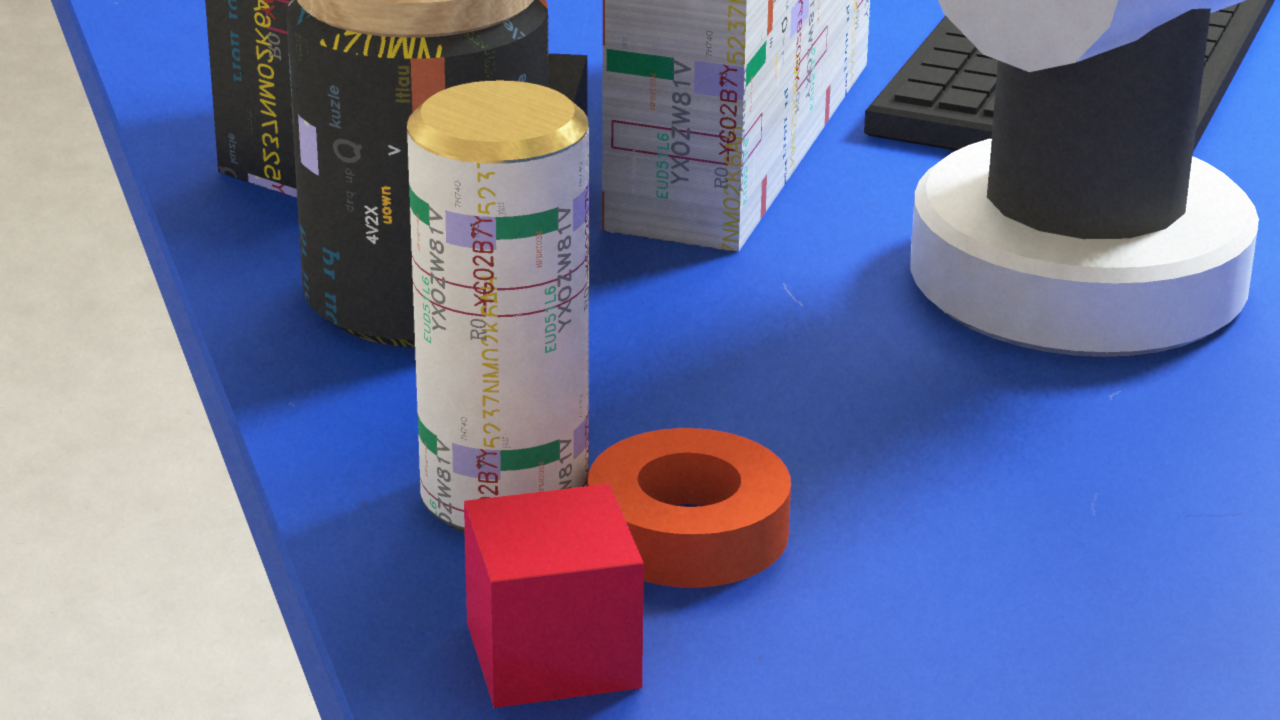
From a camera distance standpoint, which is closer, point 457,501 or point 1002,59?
point 457,501

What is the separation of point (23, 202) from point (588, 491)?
240.8 centimetres

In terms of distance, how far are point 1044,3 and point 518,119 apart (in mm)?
207

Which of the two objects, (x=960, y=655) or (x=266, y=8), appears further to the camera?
(x=266, y=8)

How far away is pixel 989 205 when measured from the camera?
0.93m

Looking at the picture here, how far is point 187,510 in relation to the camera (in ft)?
8.01

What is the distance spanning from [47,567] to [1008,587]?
5.613 feet

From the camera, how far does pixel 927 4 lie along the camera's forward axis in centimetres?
120.2

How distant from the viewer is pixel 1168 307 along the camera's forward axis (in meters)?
0.89

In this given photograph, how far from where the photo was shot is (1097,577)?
781mm

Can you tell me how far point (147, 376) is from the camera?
2.67 metres

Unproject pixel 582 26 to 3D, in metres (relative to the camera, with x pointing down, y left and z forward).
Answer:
(-0.152, 0.026, 1.174)

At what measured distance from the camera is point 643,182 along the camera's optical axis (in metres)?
0.97

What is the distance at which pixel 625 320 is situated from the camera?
36.36 inches

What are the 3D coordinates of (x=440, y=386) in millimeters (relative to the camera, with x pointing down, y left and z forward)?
(8, 60, 773)

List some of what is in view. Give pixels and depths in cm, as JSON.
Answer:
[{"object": "cube", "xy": [554, 595], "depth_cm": 70.6}]

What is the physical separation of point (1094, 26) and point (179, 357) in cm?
197.0

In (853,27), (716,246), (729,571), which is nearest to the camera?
(729,571)
